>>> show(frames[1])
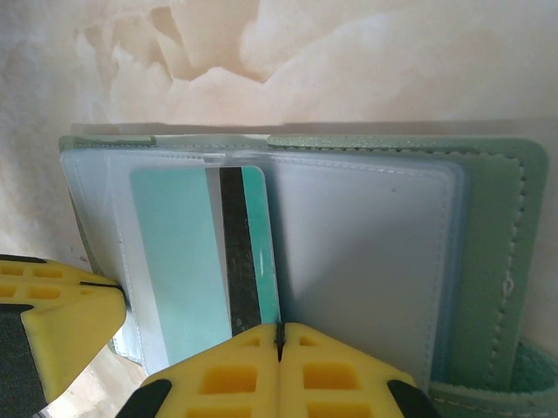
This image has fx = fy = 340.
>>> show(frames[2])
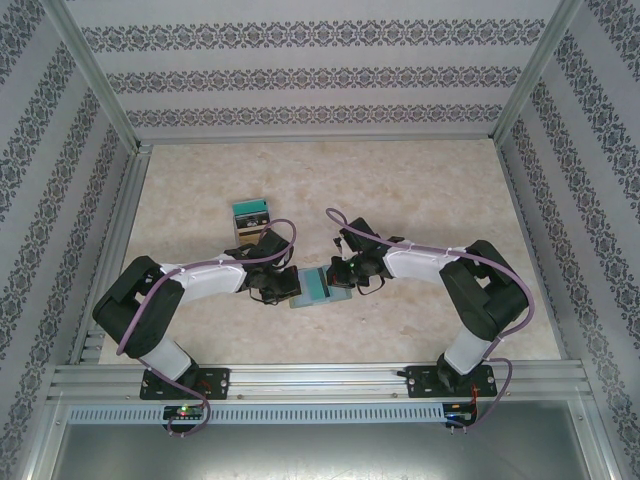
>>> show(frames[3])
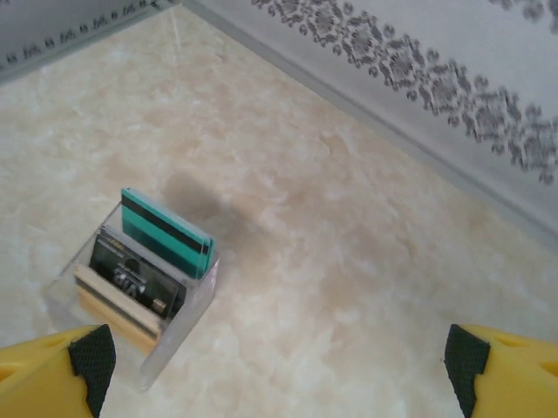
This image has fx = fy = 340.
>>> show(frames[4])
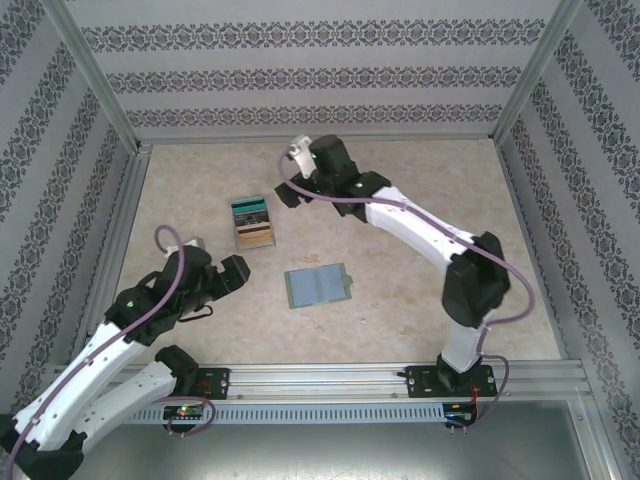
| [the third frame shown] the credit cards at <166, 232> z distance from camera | 11 in. |
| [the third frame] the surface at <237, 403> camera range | 11 in. |
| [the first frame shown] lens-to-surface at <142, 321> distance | 6 in. |
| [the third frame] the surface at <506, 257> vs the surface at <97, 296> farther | The surface at <506, 257>. |
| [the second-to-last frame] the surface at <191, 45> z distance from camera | 20 in. |
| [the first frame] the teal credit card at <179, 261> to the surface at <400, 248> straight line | 3 in. |
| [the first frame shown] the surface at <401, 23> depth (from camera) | 3 in. |
